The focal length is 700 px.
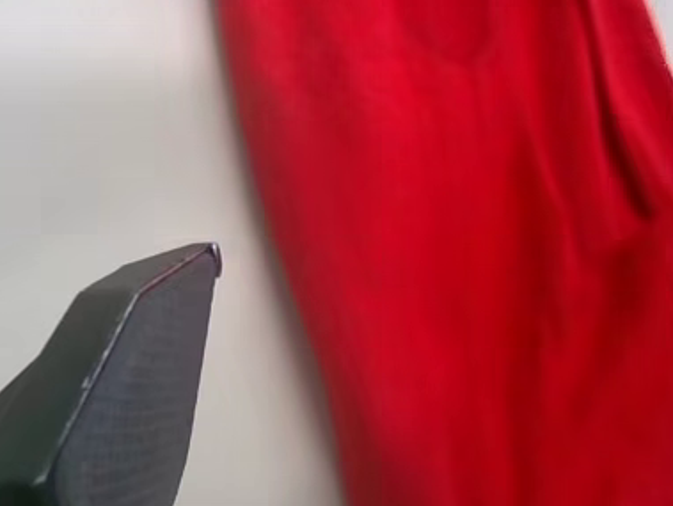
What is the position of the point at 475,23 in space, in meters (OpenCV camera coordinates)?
(0.038, -0.063, 0.188)

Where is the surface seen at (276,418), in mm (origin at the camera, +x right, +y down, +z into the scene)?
(-11, 30, 132)

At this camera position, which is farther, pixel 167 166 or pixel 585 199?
pixel 585 199

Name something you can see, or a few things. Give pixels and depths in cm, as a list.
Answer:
- shirt (489, 190): 17.7 cm

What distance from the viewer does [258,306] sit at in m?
0.136

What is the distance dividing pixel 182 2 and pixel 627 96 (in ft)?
0.442

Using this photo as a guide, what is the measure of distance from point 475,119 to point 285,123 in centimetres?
5.8

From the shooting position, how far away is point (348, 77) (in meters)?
0.154

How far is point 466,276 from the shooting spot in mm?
165

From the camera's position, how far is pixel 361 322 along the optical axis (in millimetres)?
141

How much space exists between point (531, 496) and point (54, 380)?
11.9 cm

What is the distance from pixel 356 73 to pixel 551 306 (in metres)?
0.076

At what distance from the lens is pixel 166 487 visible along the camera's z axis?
0.079 metres

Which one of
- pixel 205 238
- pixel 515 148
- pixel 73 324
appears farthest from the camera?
pixel 515 148

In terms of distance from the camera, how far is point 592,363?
6.87 inches

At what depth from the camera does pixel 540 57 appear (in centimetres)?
19.6

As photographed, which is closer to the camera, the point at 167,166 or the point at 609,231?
the point at 167,166

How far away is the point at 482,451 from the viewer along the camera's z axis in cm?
15.1
